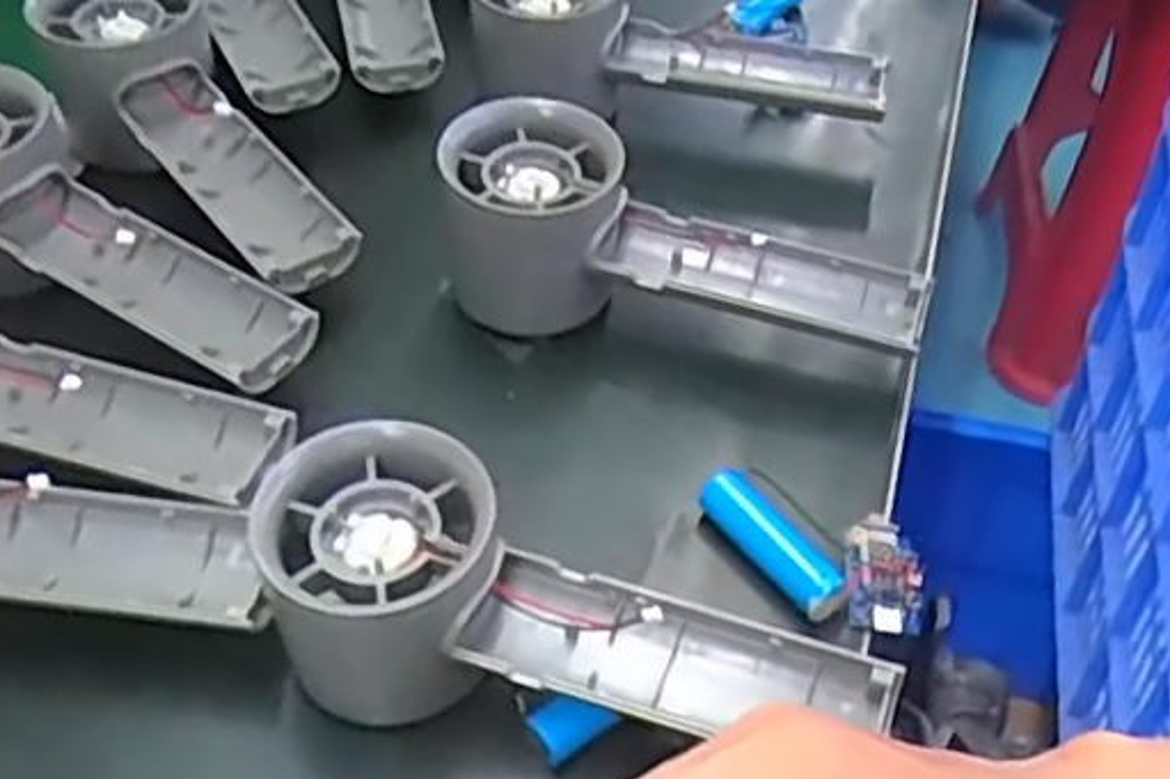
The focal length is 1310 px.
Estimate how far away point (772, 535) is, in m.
0.37
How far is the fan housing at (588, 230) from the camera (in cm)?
42.9
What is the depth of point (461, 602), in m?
0.30
